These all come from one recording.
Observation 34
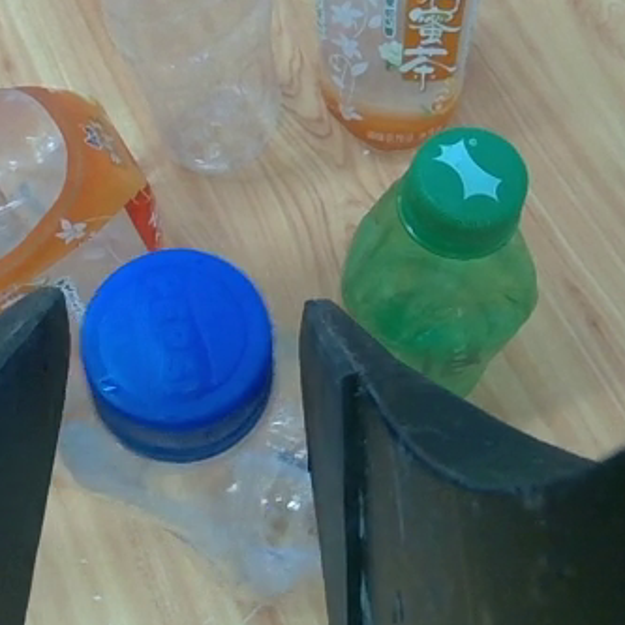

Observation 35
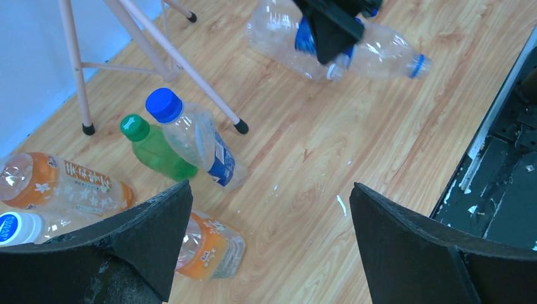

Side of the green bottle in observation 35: left.
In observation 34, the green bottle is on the right.
